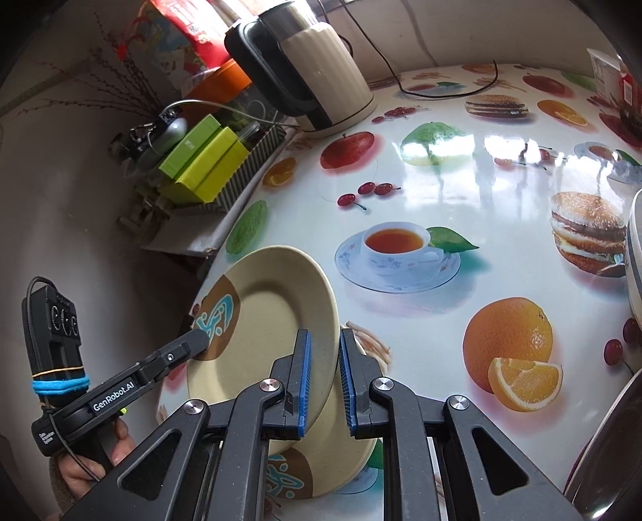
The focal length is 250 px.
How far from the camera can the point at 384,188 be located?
238 mm

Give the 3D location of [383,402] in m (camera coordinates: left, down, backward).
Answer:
(-0.021, 0.043, -0.072)

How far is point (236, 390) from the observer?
0.148 m

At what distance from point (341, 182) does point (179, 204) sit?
1.604 feet

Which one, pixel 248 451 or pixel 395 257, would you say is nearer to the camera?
pixel 248 451

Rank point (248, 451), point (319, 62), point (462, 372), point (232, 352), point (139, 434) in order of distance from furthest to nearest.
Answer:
point (139, 434) > point (319, 62) > point (232, 352) > point (462, 372) > point (248, 451)

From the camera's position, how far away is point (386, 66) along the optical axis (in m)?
0.384

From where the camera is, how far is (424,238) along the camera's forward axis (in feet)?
0.614

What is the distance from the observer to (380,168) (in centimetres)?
25.5

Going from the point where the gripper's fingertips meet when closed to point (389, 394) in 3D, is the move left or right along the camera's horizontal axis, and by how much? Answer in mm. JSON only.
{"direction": "right", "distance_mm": 21}

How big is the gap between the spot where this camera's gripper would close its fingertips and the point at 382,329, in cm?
6.1

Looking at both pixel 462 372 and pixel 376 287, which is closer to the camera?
pixel 462 372

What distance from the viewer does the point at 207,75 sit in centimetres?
36.0

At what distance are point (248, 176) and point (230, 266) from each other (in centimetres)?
20.4

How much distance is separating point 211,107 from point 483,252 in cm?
56.6

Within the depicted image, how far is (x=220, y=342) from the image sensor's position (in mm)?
173

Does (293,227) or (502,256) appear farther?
(293,227)

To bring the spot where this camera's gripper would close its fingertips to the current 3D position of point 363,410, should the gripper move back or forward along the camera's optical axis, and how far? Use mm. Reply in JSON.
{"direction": "back", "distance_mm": 60}

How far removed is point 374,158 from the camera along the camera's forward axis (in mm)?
269

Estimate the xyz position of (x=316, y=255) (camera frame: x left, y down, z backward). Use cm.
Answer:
(0.4, -1.7, -24.2)

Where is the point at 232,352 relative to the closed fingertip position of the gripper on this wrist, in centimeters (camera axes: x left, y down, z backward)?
(6.4, 2.1, -3.4)

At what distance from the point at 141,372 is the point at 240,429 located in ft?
0.360

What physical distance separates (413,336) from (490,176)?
0.539 ft

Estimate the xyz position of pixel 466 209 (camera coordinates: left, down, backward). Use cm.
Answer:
(-12.3, -5.3, -17.7)

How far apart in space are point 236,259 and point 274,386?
265mm

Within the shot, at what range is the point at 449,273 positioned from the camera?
163mm

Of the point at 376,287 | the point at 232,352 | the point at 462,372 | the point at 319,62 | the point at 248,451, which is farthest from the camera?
the point at 319,62
